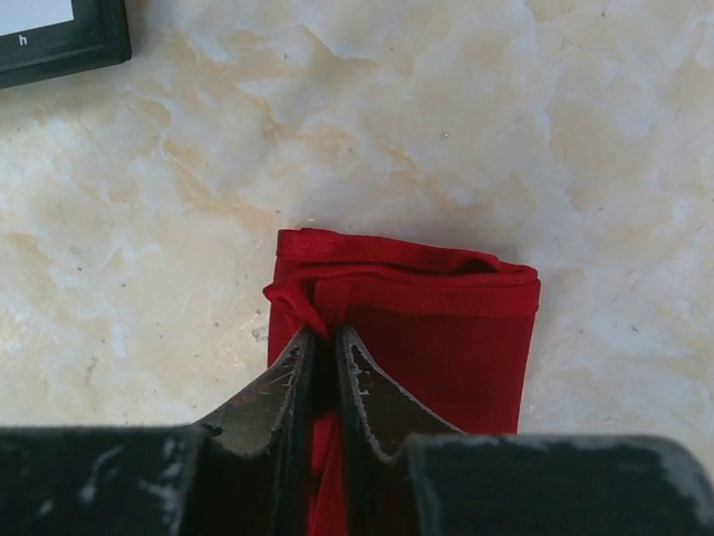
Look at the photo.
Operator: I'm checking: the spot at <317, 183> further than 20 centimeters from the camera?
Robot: no
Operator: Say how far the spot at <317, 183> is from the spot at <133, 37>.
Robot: 8.2 centimeters
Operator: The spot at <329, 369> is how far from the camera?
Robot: 13.5 centimeters
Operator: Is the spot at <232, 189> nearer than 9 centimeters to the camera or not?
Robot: no
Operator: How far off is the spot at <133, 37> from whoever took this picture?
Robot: 16.2 centimeters
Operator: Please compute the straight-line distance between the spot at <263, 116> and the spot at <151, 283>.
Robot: 7.0 centimeters
